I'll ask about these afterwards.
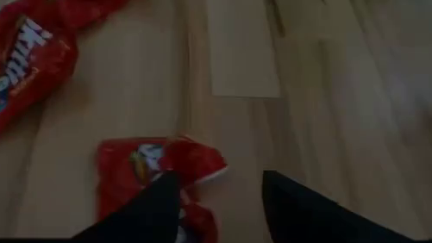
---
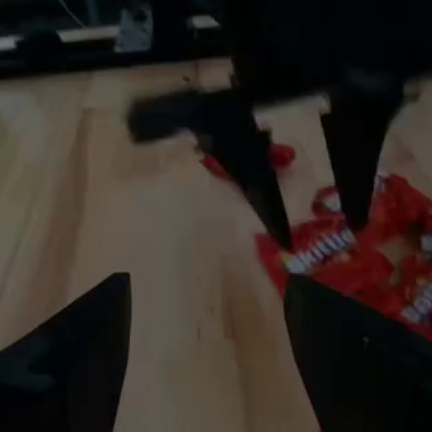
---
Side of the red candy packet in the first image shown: left.
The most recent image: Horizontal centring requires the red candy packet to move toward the left.
